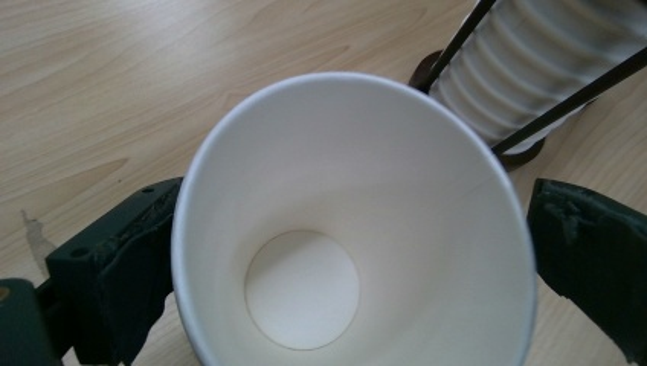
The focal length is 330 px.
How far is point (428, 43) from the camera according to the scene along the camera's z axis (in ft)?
0.917

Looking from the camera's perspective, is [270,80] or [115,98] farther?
[270,80]

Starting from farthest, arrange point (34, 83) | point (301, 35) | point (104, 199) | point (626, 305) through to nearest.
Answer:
1. point (301, 35)
2. point (34, 83)
3. point (104, 199)
4. point (626, 305)

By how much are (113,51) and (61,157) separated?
81 millimetres

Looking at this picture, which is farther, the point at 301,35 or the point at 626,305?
the point at 301,35

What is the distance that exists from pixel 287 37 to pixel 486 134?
15.8 centimetres

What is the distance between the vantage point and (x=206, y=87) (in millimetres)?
215

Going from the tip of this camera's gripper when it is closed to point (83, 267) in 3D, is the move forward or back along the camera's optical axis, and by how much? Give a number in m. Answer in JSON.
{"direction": "back", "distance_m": 0.058}

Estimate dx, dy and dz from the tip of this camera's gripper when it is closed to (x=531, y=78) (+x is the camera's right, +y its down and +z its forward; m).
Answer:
(0.095, -0.060, 0.052)

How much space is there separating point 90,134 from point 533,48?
9.31 inches

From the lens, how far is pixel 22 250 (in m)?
0.156

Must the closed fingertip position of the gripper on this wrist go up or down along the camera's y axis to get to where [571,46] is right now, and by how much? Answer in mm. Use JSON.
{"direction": "up", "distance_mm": 68}

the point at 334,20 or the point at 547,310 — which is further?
the point at 334,20

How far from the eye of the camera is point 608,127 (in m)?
0.278

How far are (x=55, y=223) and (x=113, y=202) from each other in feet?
0.088

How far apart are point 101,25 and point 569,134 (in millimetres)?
356

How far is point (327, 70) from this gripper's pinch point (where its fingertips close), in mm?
157

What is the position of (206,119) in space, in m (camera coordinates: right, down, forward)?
(-0.072, -0.039, 0.205)

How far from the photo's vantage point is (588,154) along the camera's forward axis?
0.258 meters

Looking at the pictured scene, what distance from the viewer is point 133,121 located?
195mm

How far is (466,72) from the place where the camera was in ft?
0.632

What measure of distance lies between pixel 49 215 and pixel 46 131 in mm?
51

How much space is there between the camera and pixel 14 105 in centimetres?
18.5

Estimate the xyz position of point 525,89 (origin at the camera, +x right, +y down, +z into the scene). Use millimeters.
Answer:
(105, -49, 172)

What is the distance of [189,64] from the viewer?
22.1cm

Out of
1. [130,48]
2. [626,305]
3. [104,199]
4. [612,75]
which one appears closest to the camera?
[626,305]

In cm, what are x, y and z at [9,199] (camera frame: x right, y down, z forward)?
(-15.7, 0.8, 16.4)
